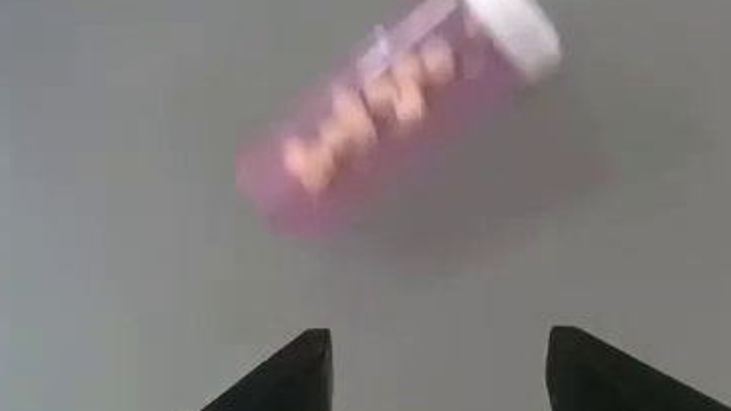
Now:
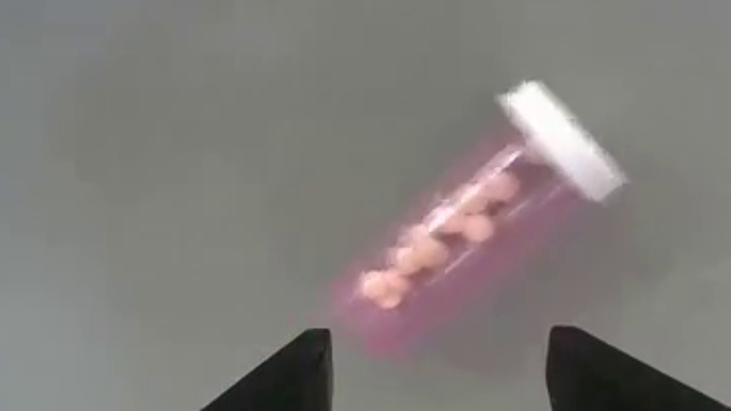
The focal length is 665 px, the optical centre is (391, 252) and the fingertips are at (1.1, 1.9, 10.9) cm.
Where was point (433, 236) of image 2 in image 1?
[360, 102]
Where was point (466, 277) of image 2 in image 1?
[393, 153]
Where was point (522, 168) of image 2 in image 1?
[454, 28]
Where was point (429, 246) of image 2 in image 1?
[354, 114]
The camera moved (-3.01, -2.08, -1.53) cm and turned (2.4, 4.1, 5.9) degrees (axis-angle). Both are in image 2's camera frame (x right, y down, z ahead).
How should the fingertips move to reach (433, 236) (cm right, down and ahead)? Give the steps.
In image 1: (360, 102)
Lens distortion: small
With the camera's turn undone = (360, 102) rotated by (-2.4, -4.1, -5.9) degrees = (299, 136)
Parallax in x = 299 - 433 = -134 px
Pixels from centre = 299 - 391 = -92 px
Depth = (focal length × move right - pixels from centre × move ahead) / parallax = (665 × (-3.01) - (-92) × (-1.53)) / (-134) = (-2001.65 - 140.76) / (-134) = -2142.41 / (-134) = 16.0 cm
Right of the camera = (x - centre x) × depth / focal length = (433 - 391) × 16.0 / 665 = 1.0 cm
Down from the camera = (y - centre y) × depth / focal length = (236 - 252) × 16.0 / 665 = -0.4 cm
Offset = (right, down, depth) - fingertips = (1.0, -0.4, 16.0) - (1.1, 1.9, 10.9) = (-0.1, -2.3, 5.1) cm
Would the fingertips close on that exact spot? no
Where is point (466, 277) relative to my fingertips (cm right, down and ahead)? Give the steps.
In image 1: (393, 153)
Lens distortion: small
With the camera's turn undone = (393, 153) rotated by (-2.4, -4.1, -5.9) degrees = (337, 184)
Parallax in x = 337 - 466 = -129 px
Pixels from centre = 337 - 391 = -54 px
Depth = (focal length × move right - pixels from centre × move ahead) / parallax = (665 × (-3.01) - (-54) × (-1.53)) / (-129) = (-2001.65 - 82.62) / (-129) = -2084.27 / (-129) = 16.2 cm
Right of the camera = (x - centre x) × depth / focal length = (466 - 391) × 16.2 / 665 = 1.8 cm
Down from the camera = (y - centre y) × depth / focal length = (277 - 252) × 16.2 / 665 = 0.6 cm
Offset = (right, down, depth) - fingertips = (1.8, 0.6, 16.2) - (1.1, 1.9, 10.9) = (0.7, -1.3, 5.3) cm
Would the fingertips close on that exact spot? no
